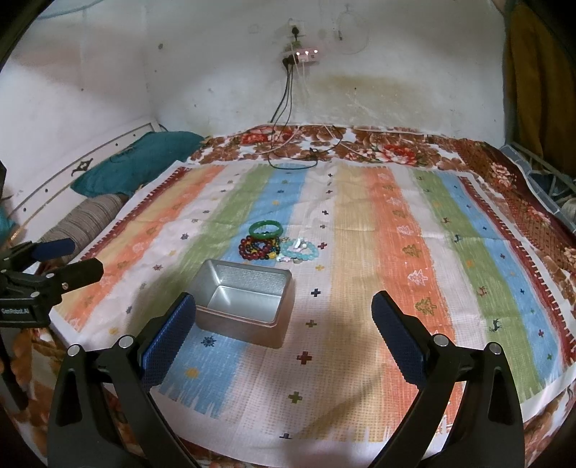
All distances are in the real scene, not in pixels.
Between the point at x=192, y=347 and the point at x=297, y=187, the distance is 0.51 m.
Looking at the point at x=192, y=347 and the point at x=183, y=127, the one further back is the point at x=183, y=127.
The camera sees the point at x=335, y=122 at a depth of 0.97 m.
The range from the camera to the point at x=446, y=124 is 0.80 m.
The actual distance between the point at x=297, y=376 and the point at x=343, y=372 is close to 0.06 m.
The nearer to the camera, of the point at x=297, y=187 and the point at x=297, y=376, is the point at x=297, y=376.
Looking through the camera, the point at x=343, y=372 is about 0.24 m away.
